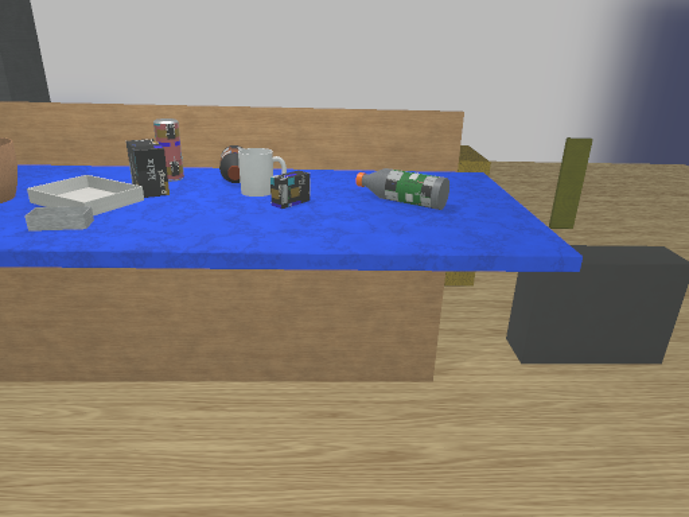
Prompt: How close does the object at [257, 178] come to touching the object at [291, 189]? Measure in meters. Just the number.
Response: 0.045

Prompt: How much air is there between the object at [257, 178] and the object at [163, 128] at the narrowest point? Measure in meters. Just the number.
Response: 0.171

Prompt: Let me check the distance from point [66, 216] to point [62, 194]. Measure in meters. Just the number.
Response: 0.226

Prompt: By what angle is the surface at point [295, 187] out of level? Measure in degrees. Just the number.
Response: 90

